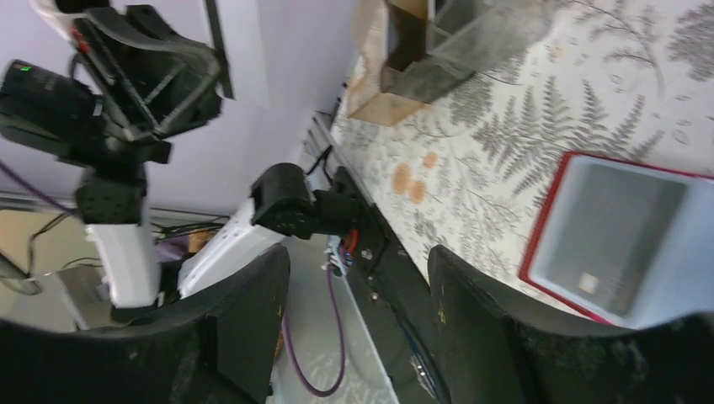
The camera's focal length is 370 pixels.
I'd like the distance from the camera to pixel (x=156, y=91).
26.7 cm
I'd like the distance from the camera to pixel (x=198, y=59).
24.2 cm
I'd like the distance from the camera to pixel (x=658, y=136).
22.1 cm
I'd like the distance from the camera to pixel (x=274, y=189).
45.1 cm
